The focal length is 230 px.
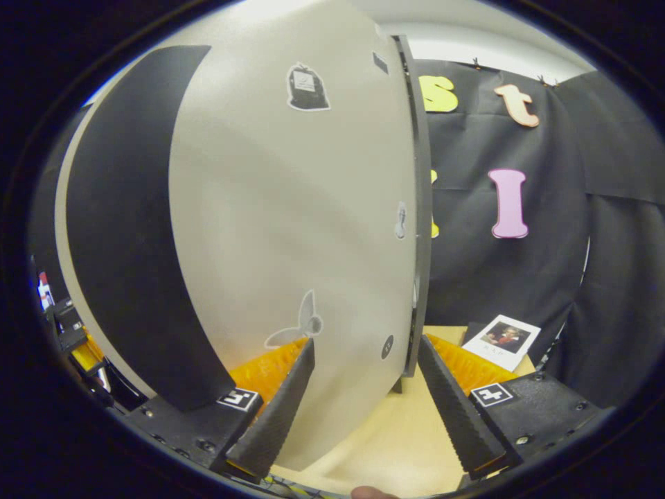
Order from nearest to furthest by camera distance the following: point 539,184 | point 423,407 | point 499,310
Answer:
1. point 423,407
2. point 539,184
3. point 499,310

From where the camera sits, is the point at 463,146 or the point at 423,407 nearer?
the point at 423,407

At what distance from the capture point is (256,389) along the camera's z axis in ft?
0.26

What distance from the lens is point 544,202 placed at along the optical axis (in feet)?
1.66

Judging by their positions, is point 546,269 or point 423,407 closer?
point 423,407

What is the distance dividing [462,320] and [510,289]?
0.785 ft

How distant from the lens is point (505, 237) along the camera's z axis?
60.5cm

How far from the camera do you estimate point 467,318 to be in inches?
27.69

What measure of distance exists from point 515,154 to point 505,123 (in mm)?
161

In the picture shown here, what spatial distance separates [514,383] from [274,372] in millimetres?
117

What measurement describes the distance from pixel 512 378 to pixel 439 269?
0.73 m

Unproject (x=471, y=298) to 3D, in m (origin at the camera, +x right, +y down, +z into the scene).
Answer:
(0.512, 0.207, 0.689)

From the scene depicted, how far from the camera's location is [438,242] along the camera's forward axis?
2.342ft

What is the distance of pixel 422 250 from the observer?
30.6 centimetres

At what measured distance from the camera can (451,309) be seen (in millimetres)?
726

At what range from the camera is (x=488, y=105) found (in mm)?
519

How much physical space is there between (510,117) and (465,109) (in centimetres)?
19.9

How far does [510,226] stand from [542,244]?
0.17 m

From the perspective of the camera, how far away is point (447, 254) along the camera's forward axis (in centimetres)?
70.6

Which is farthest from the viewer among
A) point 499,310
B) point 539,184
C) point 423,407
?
point 499,310

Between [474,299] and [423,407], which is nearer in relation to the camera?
[423,407]

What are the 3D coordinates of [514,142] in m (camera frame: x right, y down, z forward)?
(0.654, -0.469, 0.516)

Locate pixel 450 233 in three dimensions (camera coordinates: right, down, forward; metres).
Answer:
(0.409, -0.065, 0.692)
